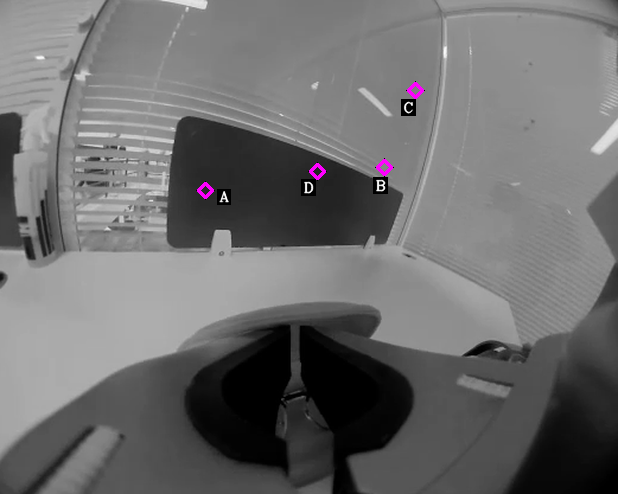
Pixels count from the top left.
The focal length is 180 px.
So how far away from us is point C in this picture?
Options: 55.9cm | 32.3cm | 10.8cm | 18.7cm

55.9cm

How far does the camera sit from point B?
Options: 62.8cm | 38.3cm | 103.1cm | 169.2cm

62.8cm

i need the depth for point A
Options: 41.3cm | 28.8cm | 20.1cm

28.8cm

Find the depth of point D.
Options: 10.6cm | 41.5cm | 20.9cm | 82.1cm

41.5cm

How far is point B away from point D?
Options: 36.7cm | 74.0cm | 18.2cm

36.7cm

